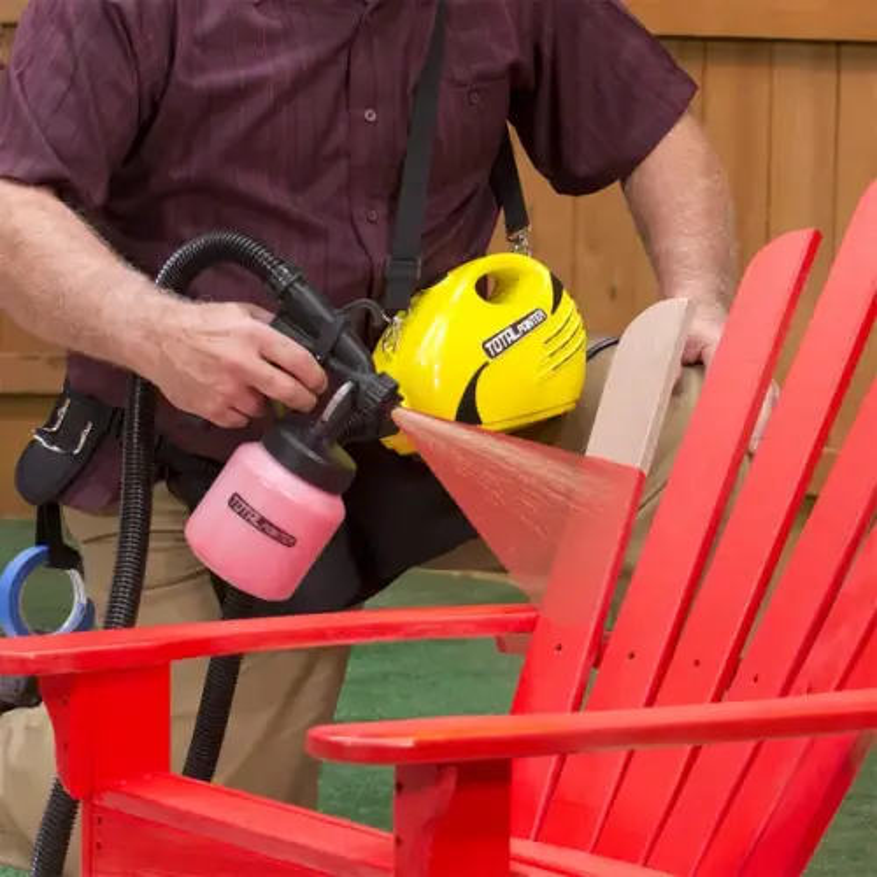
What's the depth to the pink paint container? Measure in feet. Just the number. 6.3
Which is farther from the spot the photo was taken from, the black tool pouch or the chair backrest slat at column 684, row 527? black tool pouch
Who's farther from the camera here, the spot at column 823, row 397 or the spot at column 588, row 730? spot at column 823, row 397
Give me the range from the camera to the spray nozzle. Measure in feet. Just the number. 6.4
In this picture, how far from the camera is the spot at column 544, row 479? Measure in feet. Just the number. 6.8
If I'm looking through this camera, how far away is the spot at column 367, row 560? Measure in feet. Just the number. 7.8
